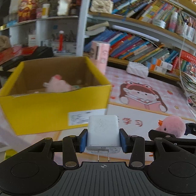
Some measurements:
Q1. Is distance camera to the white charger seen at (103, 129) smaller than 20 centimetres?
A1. yes

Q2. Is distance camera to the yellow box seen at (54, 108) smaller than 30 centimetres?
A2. yes

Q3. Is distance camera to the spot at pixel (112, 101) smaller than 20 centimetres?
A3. no

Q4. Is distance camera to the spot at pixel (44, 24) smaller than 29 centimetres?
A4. no

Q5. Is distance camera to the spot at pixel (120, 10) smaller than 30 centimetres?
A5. no

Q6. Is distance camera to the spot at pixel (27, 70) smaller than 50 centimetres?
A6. yes

